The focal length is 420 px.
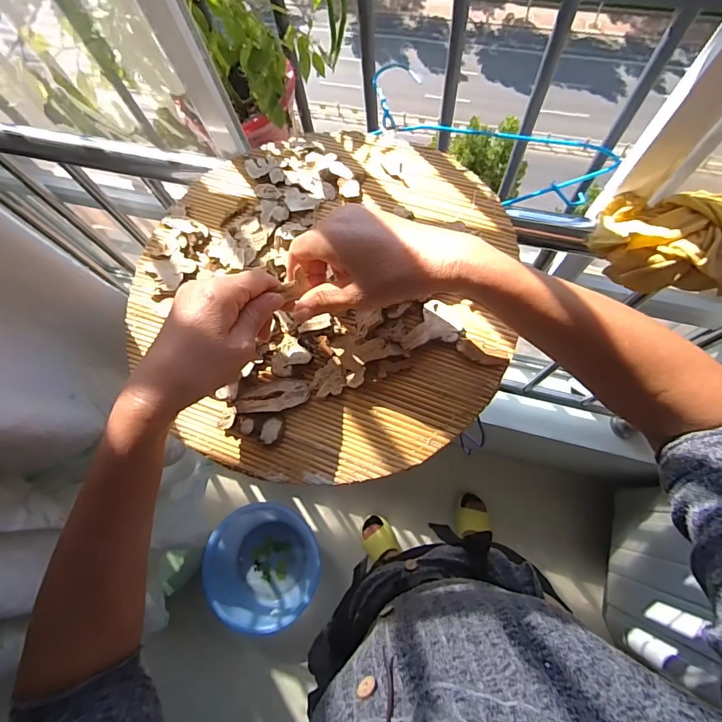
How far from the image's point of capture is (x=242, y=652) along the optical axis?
141.4 centimetres

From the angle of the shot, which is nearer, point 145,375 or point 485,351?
point 145,375

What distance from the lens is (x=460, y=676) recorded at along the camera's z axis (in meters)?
0.267

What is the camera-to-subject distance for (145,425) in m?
0.258

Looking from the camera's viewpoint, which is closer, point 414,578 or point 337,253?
point 337,253

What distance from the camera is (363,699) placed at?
27.5cm

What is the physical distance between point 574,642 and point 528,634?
1.30 inches

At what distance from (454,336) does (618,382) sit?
0.125 m

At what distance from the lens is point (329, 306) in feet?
0.993

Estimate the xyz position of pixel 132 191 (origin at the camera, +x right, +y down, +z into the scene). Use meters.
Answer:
(-0.392, -0.291, 0.713)

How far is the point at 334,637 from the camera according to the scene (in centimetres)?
47.9

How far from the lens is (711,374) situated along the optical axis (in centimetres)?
26.6

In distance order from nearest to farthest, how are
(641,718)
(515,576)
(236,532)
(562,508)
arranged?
1. (641,718)
2. (515,576)
3. (236,532)
4. (562,508)

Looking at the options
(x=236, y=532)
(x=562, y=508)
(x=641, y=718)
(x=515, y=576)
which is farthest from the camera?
(x=562, y=508)

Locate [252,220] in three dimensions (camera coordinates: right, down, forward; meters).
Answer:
(-0.109, -0.141, 0.418)

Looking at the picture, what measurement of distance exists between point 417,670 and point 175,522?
599 mm

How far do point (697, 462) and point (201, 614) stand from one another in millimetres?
1627

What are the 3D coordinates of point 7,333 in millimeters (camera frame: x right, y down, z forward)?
(-310, -24, 366)

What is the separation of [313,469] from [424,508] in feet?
4.111

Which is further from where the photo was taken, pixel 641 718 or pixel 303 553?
pixel 303 553

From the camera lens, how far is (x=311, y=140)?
461 millimetres

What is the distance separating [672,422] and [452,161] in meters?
0.316

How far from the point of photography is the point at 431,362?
1.173ft
